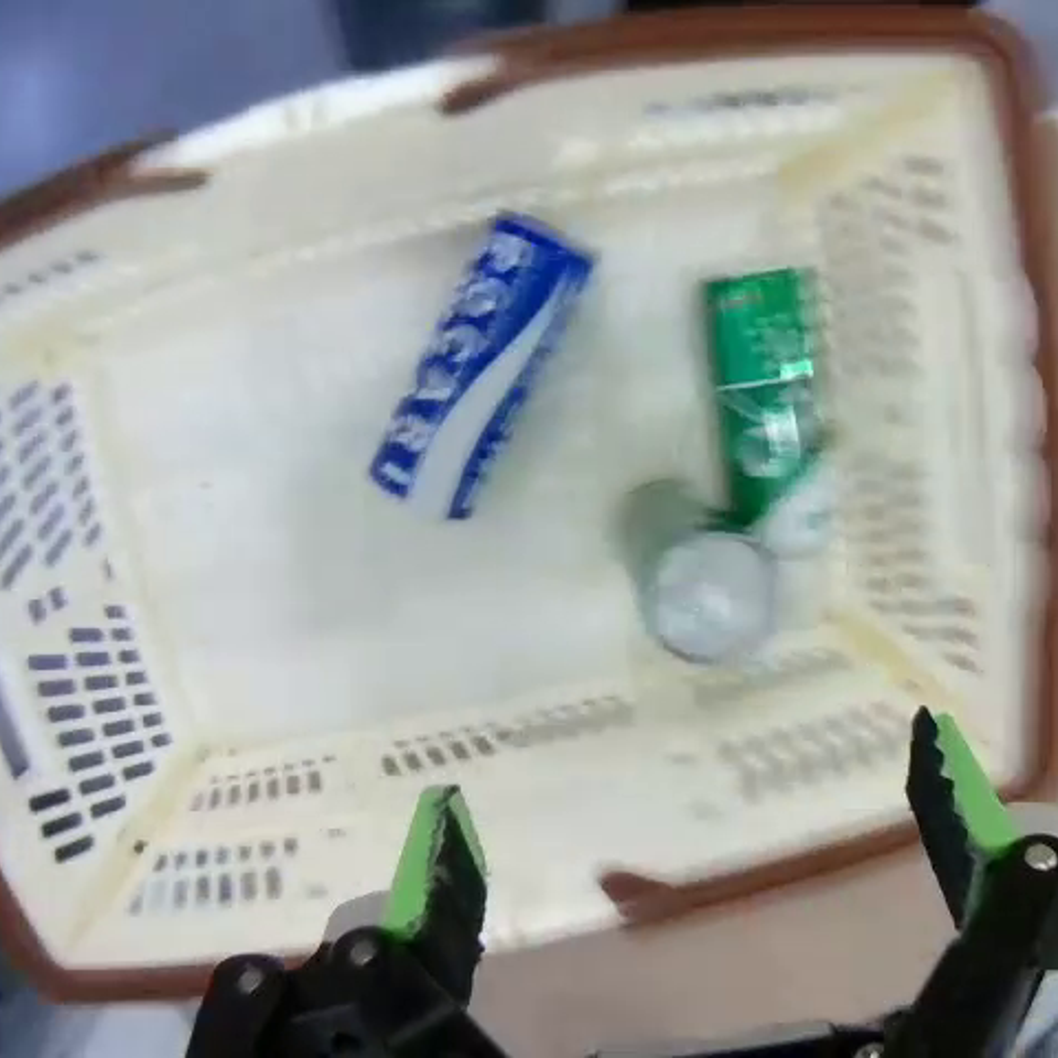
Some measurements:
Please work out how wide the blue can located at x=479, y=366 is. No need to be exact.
0.05 m
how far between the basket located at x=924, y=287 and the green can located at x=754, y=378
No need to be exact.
That's roughly 0.10 m.
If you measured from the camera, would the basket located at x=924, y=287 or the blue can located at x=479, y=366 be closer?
The basket is nearer.
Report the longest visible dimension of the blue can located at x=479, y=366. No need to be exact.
Approximately 0.13 m.
